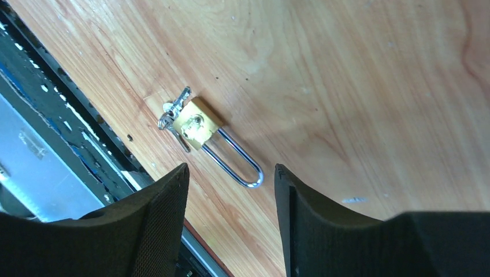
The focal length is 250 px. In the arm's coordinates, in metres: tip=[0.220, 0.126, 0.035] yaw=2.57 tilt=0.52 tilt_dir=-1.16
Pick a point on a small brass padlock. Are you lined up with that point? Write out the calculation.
Small brass padlock: at (191, 121)
Where the gripper would land: (250, 147)
Gap right in the image ~ -0.039 m
Gap up in the image ~ 0.015 m
Image right, in the arm's axes = (cos(yaw), sin(yaw)) = (cos(2.57), sin(2.57)) = (-0.841, 0.541)
Image up, in the arm's axes = (-sin(yaw), cos(yaw)) = (-0.541, -0.841)
Move = gap right * image right + gap up * image up = -0.039 * (-0.841, 0.541) + 0.015 * (-0.541, -0.841) = (0.025, -0.034) m
Goal = tip + move = (0.220, 0.126) + (0.025, -0.034) = (0.245, 0.092) m
Length of the move = sqrt(0.025**2 + (-0.034)**2) = 0.042 m
Lined up (within 0.02 m)? 0.042 >= 0.02, so no
